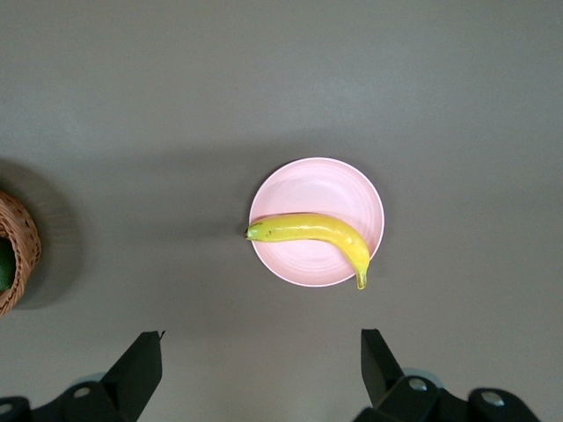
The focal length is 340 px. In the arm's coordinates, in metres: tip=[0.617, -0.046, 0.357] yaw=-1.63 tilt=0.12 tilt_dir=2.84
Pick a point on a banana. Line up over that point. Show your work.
Banana: at (300, 226)
Going straight down, the gripper lands at: (280, 198)
Gap right in the picture ≈ 0.028 m
Gap up in the picture ≈ -0.034 m
Picture right, in the arm's axes = (cos(yaw), sin(yaw)) = (cos(-1.63), sin(-1.63)) = (-0.059, -0.998)
Picture up, in the arm's axes = (-sin(yaw), cos(yaw)) = (0.998, -0.059)
Move = gap right × picture right + gap up × picture up = 0.028 × (-0.059, -0.998) + (-0.034) × (0.998, -0.059) = (-0.036, -0.026) m
Target = tip + move = (0.617, -0.046) + (-0.036, -0.026) = (0.581, -0.072) m
Length of the move = √((-0.036)² + (-0.026)²) = 0.044 m
Lined up to begin with (within 0.02 m)? 0.044 ≥ 0.02, so no
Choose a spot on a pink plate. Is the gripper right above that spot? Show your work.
Pink plate: at (321, 185)
Going straight down, the gripper lands at: (280, 198)
Gap right in the picture ≈ 0.060 m
Gap up in the picture ≈ 0.019 m
Picture right, in the arm's axes = (cos(yaw), sin(yaw)) = (cos(-1.63), sin(-1.63)) = (-0.059, -0.998)
Picture up, in the arm's axes = (-sin(yaw), cos(yaw)) = (0.998, -0.059)
Move = gap right × picture right + gap up × picture up = 0.060 × (-0.059, -0.998) + 0.019 × (0.998, -0.059) = (0.015, -0.061) m
Target = tip + move = (0.617, -0.046) + (0.015, -0.061) = (0.632, -0.107) m
Length of the move = √(0.015² + (-0.061)²) = 0.063 m
Lined up (within 0.02 m)? 0.063 ≥ 0.02, so no
